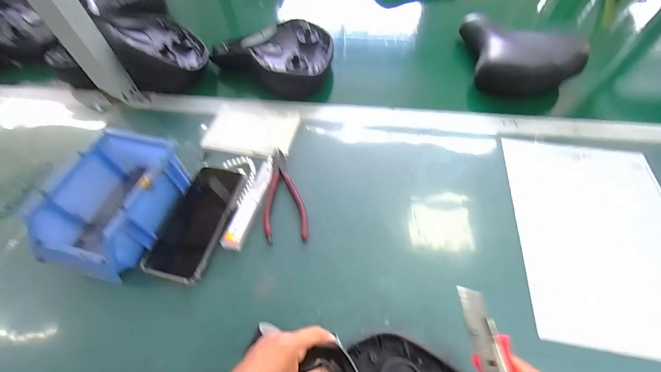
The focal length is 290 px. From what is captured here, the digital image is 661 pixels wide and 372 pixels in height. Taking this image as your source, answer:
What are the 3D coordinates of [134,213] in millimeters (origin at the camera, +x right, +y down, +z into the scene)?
(-235, 32, 351)

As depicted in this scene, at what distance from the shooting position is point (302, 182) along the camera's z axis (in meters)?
0.436

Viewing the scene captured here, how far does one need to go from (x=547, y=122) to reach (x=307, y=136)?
0.405 meters

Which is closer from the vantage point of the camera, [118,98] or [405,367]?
[405,367]

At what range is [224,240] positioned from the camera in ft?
1.252

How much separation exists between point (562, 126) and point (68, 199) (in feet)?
2.466

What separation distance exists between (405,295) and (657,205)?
0.385 meters

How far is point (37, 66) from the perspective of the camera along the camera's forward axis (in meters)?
0.741

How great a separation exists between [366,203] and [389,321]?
155 mm

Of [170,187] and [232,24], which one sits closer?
[170,187]

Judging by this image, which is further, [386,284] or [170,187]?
[170,187]

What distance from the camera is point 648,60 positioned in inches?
35.58

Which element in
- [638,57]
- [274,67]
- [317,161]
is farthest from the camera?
[638,57]

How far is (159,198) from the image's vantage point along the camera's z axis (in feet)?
1.265

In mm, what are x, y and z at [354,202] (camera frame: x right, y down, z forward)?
(35, 23, 421)

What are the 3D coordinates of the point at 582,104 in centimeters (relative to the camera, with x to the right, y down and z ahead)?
(94.5, -30.4, 109.9)

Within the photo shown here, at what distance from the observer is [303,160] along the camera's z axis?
465 millimetres

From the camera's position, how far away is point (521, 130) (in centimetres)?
50.2

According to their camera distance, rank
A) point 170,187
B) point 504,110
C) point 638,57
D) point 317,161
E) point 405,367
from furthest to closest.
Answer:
point 638,57, point 504,110, point 317,161, point 170,187, point 405,367

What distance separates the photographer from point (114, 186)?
0.442 m

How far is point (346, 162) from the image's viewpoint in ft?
1.534

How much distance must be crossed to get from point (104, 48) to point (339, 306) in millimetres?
562

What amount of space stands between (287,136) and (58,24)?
370 millimetres
